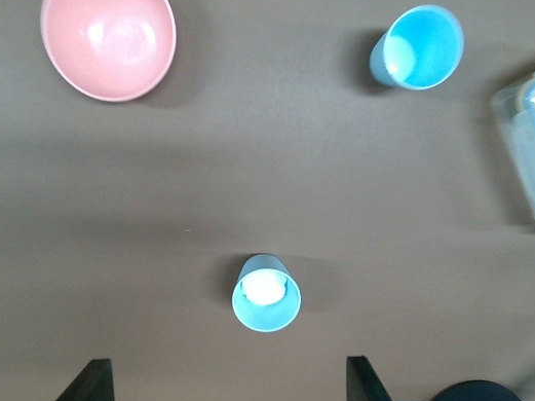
| fingers-to-blue cup at (417, 53) vertical offset, tool frame (inches) | up: 8.3 |
| the pink bowl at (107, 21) forward offset from fingertips along the gripper's pointing direction (inches) | 11.7 |
| hand lateral shift for the blue cup at (417, 53) (inches) | right: 7.7 |
